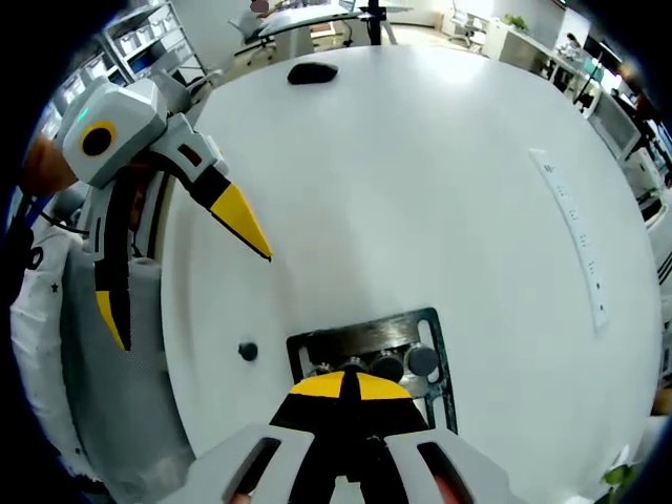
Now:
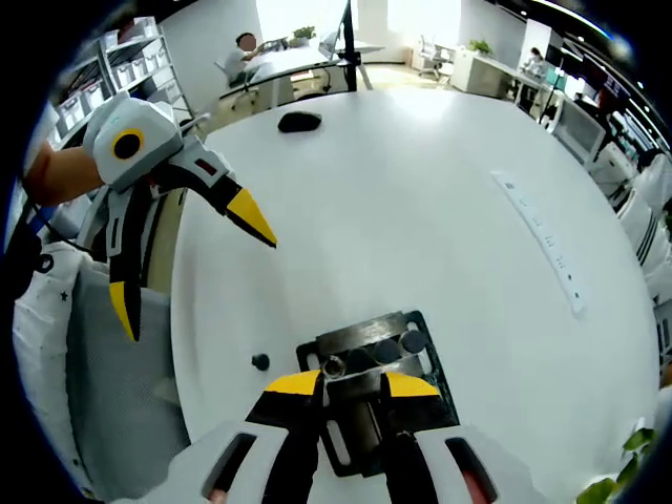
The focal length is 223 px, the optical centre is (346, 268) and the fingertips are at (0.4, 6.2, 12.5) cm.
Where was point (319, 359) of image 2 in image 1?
[313, 355]
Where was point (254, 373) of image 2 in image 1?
[244, 363]
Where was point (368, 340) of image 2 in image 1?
[367, 347]
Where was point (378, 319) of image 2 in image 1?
[383, 322]
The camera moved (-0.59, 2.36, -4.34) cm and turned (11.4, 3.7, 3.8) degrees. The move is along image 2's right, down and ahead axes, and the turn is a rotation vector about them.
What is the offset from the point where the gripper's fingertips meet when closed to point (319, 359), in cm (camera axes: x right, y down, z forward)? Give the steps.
Match in image 1: (313, 355)
Lens distortion: small
With the camera's turn undone = (313, 355) rotated by (-11.4, -3.7, -3.8) degrees = (302, 416)
Shift in y = 416 − 359 = 57 px
Pixels from centre = 416 − 268 = 148 px
Depth = (focal length × move down − pixels from centre × move ahead) / shift = (223 × 2.36 − 148 × (-4.34)) / 57 = (526.28 − (-642.32)) / 57 = 1168.6 / 57 = 20.5 cm
Right of the camera ≈ -2.6 cm
Down from the camera ≈ 9.0 cm
Offset = (right, down, depth) − fingertips = (-2.6, 9.0, 20.5) − (0.4, 6.2, 12.5) = (-3.0, 2.8, 8.0) cm
Between the fingers? no
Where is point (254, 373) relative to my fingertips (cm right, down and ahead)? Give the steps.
Match in image 1: (244, 363)
Lens distortion: large, but it has little effect on this depth
With the camera's turn undone = (244, 363) rotated by (-11.4, -3.7, -3.8) degrees = (221, 434)
Shift in y = 434 − 373 = 61 px
Pixels from centre = 434 − 268 = 166 px
Depth = (focal length × move down − pixels from centre × move ahead) / shift = (223 × 2.36 − 166 × (-4.34)) / 61 = (526.28 − (-720.44)) / 61 = 1246.72 / 61 = 20.4 cm
Right of the camera ≈ -9.8 cm
Down from the camera ≈ 11.1 cm
Offset = (right, down, depth) − fingertips = (-9.8, 11.1, 20.4) − (0.4, 6.2, 12.5) = (-10.2, 4.9, 7.9) cm
Between the fingers? no
